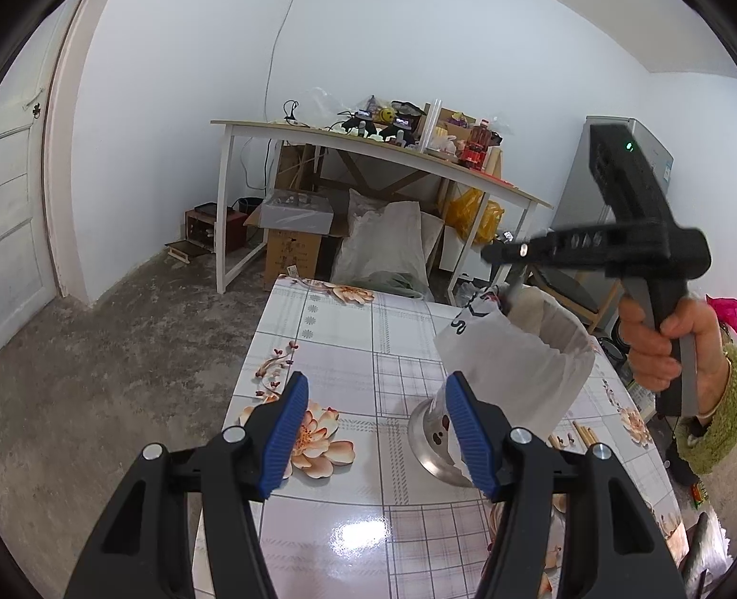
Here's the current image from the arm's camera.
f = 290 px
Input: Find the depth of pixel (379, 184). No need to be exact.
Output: Pixel (379, 184) sits about 183 cm away.
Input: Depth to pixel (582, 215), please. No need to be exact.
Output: Estimated at 162 cm.
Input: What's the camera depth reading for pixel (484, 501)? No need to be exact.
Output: About 21 cm from the camera.
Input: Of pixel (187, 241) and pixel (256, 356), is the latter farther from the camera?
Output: no
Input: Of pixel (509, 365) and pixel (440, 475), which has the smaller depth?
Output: Pixel (509, 365) is nearer.
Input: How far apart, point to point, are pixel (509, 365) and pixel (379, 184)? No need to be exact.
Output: About 185 cm, straight-line.
